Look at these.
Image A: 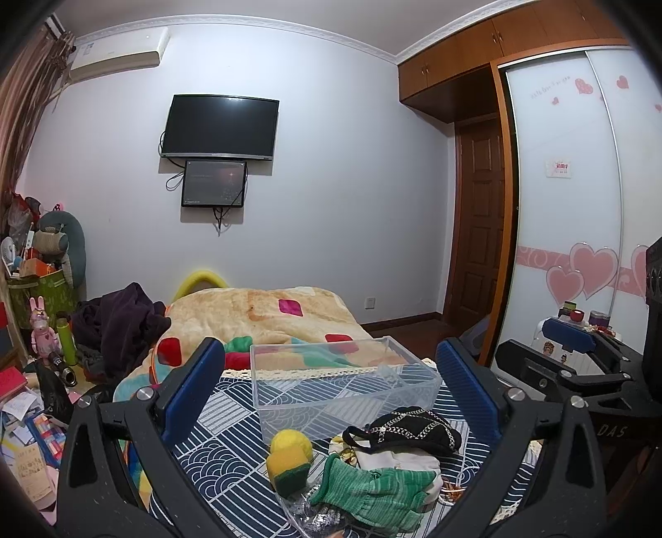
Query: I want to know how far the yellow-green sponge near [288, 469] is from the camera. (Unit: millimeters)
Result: 166
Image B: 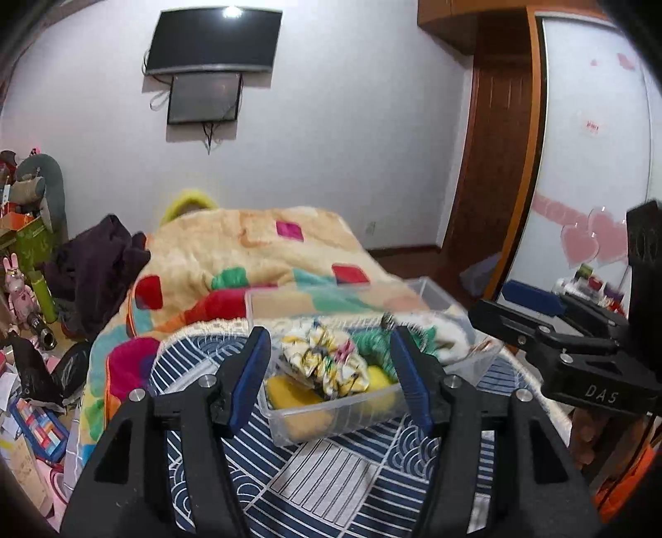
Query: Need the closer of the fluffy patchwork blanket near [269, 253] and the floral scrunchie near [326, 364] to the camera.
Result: floral scrunchie
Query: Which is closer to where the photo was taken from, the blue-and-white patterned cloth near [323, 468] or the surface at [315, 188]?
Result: blue-and-white patterned cloth near [323, 468]
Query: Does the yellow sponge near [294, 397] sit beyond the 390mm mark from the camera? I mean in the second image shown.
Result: No
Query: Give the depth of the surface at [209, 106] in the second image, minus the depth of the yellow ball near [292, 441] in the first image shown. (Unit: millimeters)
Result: 785
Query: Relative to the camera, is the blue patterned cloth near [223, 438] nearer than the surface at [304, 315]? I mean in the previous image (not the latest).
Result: Yes
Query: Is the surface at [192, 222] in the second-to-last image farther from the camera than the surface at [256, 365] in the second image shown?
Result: Yes
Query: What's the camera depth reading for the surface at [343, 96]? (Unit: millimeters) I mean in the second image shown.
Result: 1348
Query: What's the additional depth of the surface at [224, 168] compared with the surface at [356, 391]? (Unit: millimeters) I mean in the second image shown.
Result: 1089
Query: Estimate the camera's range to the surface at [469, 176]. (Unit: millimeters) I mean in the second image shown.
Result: 1891
